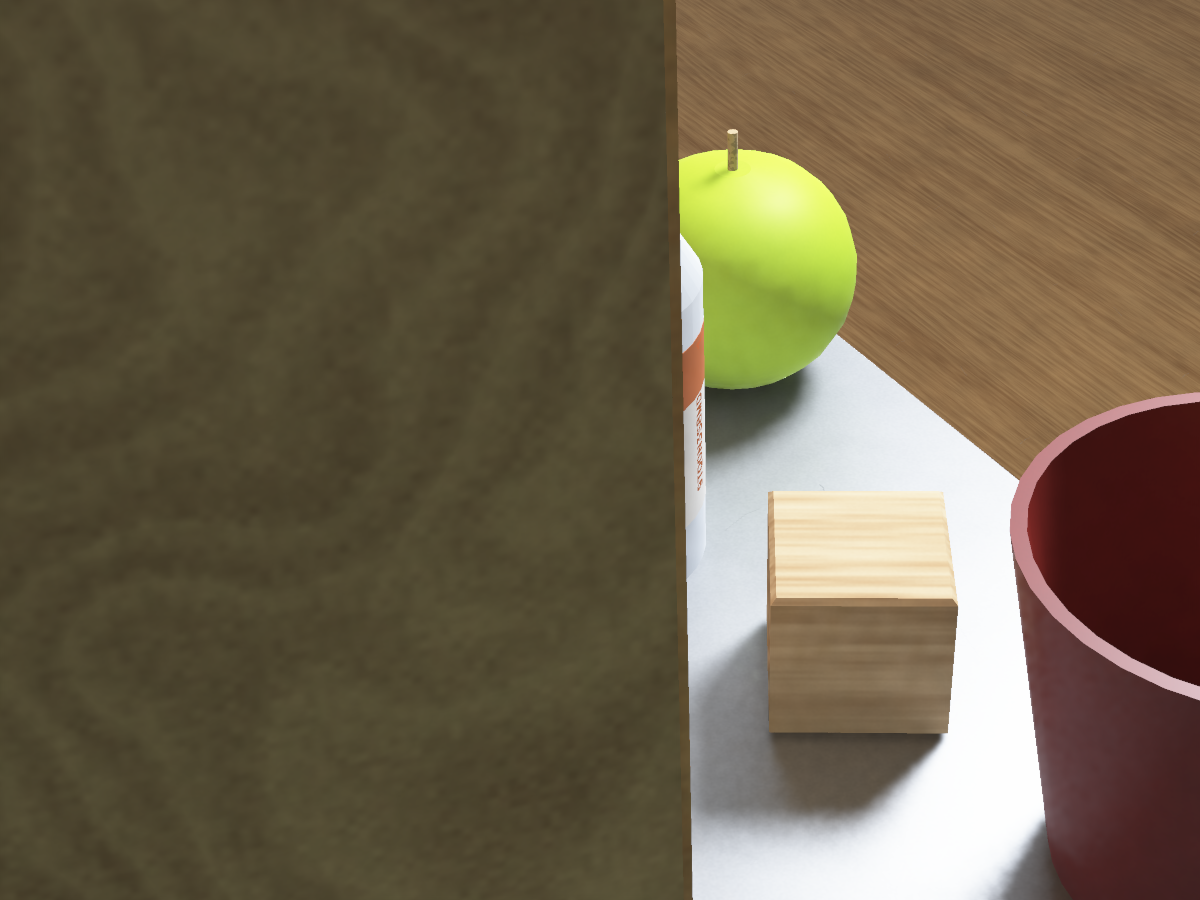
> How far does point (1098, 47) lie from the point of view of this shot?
roughly 2.196 meters
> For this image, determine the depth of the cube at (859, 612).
roughly 0.410 meters
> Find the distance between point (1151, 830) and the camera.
roughly 0.355 meters
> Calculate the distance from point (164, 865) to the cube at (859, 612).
roughly 0.175 meters
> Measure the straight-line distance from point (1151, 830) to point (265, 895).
roughly 0.157 meters
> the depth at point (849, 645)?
roughly 0.416 meters
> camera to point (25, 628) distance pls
roughly 0.247 meters
